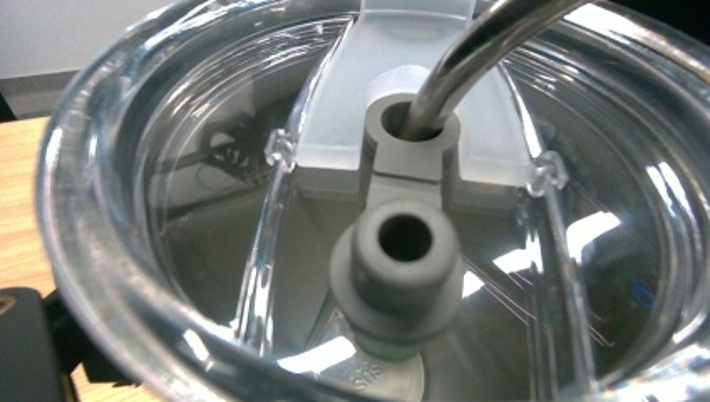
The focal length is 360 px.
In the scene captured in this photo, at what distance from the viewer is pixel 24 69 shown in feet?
4.64

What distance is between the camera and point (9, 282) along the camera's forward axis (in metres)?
0.26

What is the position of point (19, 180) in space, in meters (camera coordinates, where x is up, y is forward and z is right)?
(0.019, 0.321, -0.299)

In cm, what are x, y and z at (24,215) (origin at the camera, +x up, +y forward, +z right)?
(-1.1, 29.6, -27.2)

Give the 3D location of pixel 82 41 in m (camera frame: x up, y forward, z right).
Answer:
(0.634, 1.424, -1.076)

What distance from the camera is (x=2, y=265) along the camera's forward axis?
0.27 meters

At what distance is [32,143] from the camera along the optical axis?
35.5cm

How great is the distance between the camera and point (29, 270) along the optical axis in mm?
263

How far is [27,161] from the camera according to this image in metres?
0.34

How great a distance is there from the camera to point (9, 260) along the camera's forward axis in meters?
0.27

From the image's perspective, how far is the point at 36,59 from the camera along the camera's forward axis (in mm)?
1406

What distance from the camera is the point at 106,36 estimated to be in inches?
56.84

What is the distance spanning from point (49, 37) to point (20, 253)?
1577mm
